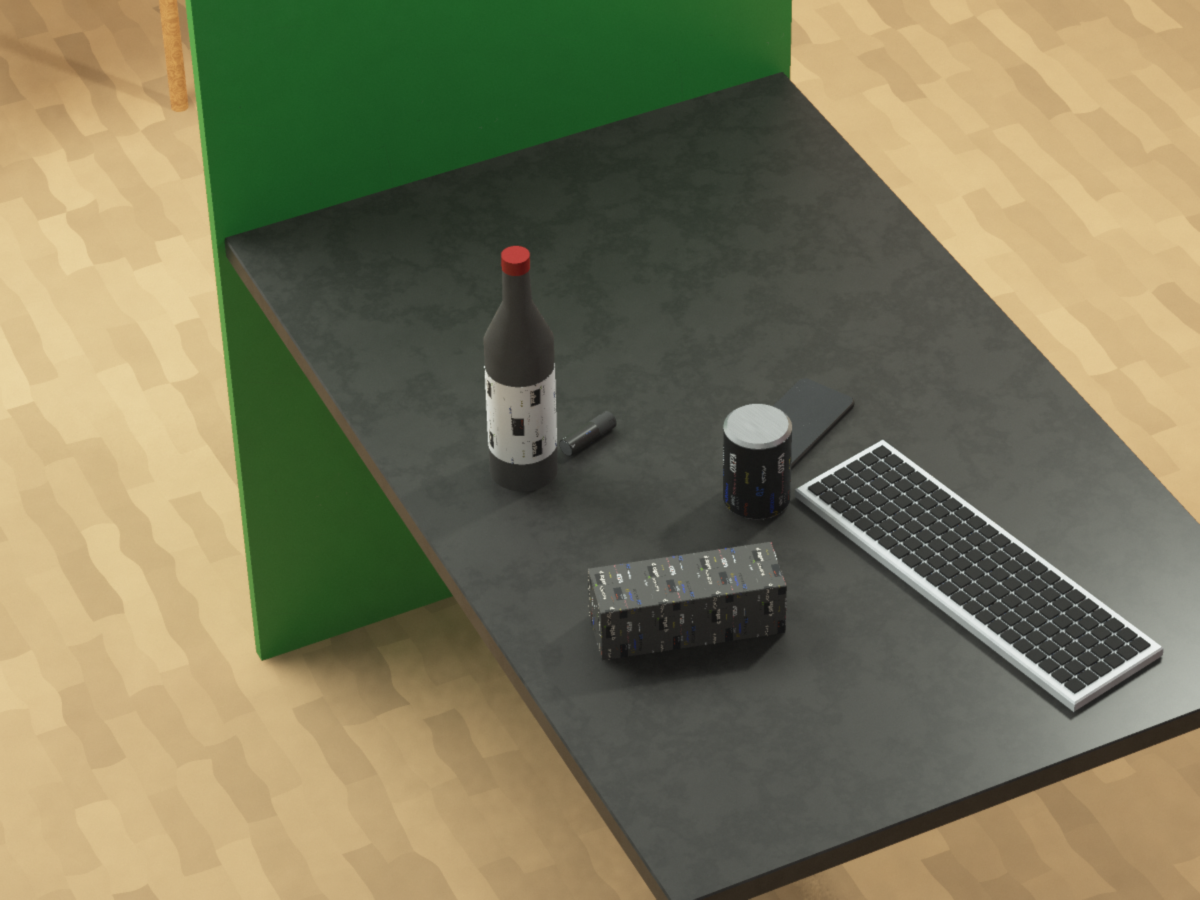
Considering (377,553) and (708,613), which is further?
(377,553)

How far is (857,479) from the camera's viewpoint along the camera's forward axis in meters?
3.95

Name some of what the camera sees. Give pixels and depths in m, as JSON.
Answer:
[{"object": "bottle", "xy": [520, 384], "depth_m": 3.872}, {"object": "can", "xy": [757, 461], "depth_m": 3.871}]

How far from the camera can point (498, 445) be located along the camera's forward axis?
394.2cm

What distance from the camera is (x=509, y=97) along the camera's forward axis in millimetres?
4397

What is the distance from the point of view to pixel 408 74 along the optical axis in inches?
169.51

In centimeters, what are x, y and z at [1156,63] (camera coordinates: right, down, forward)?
(89.6, -62.3, 579.8)

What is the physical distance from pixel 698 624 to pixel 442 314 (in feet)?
2.08

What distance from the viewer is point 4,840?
14.925ft

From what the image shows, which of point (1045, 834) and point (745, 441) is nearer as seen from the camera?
point (745, 441)

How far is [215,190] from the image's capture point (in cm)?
428.0

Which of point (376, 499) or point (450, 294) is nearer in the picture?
point (450, 294)

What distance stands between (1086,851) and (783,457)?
0.90 m

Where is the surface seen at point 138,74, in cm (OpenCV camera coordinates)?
(-74.6, -60.7, 581.9)

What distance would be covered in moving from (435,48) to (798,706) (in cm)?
102.9

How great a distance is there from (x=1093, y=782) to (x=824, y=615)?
90.8 cm

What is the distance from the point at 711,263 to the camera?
14.031 ft

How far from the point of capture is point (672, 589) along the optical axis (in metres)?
3.75
